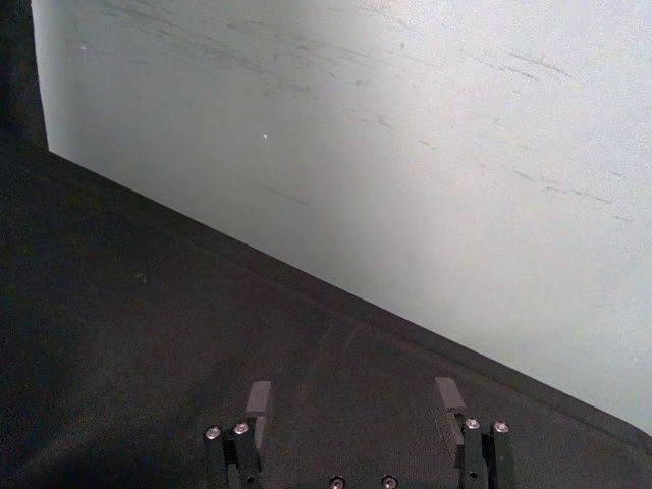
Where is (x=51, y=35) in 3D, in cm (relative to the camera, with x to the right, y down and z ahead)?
(-53.1, -40.8, 77.2)

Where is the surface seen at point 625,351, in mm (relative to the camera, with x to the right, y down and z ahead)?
(489, 175, 649)

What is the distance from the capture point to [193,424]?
250 millimetres

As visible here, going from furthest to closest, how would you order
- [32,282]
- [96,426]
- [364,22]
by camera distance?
[364,22]
[32,282]
[96,426]

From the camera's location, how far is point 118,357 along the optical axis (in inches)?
10.81

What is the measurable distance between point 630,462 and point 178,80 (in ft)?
2.63

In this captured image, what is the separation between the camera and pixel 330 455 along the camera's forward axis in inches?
10.33

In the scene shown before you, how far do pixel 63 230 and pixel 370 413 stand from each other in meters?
0.31

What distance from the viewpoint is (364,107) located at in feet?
2.09

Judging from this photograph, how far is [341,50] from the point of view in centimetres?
61.8

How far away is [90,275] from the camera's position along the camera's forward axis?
1.073 ft

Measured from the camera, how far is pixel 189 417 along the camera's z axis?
0.25 m

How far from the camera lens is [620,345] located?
648 mm

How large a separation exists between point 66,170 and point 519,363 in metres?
0.76

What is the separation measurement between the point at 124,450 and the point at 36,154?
0.40 metres

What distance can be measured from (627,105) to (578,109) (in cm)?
5.6

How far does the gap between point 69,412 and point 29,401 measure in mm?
24

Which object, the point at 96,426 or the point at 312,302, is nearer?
the point at 96,426

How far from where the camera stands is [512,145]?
0.59 m

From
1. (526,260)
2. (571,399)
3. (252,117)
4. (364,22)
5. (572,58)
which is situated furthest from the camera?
(252,117)

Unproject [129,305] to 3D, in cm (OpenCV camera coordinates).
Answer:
(-15.4, 4.7, 31.4)

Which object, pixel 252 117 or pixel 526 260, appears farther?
pixel 252 117

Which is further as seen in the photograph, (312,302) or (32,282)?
(312,302)
